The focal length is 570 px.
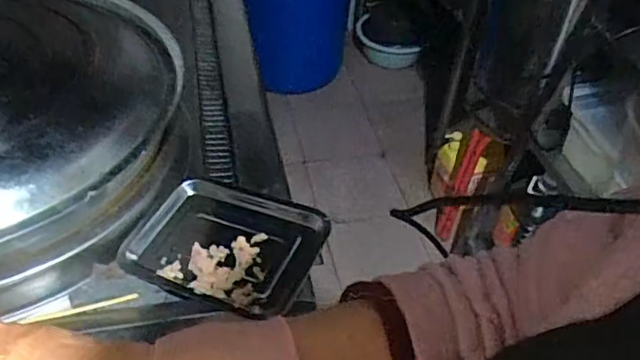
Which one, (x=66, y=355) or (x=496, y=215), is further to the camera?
(x=496, y=215)

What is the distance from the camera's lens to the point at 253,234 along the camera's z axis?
0.793 meters

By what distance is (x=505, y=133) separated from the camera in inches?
62.43

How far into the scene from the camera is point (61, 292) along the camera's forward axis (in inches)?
28.98

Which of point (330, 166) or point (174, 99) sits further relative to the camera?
point (330, 166)

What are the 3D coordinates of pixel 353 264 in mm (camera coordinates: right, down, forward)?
(123, 310, 2107)

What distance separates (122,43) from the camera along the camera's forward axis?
2.982 ft

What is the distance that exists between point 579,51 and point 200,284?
1059mm

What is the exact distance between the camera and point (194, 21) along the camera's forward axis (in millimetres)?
1302

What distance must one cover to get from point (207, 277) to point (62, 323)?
0.178 m

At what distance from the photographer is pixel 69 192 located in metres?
0.667

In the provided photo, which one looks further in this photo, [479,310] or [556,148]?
[556,148]

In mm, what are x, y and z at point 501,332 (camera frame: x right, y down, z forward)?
(101, 84, 316)

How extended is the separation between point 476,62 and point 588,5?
33.0cm

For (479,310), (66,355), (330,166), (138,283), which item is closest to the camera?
(66,355)

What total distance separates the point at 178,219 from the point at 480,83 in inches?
41.40

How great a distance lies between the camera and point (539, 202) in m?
1.465

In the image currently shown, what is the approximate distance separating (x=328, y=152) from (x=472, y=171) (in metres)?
0.527

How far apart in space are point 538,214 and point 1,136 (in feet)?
4.199

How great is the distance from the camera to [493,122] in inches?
64.81

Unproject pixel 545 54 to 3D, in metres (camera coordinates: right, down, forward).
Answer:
(0.570, -0.316, 1.438)

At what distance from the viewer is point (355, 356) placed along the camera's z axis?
1.037 ft

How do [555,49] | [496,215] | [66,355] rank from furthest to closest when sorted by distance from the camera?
[496,215]
[555,49]
[66,355]
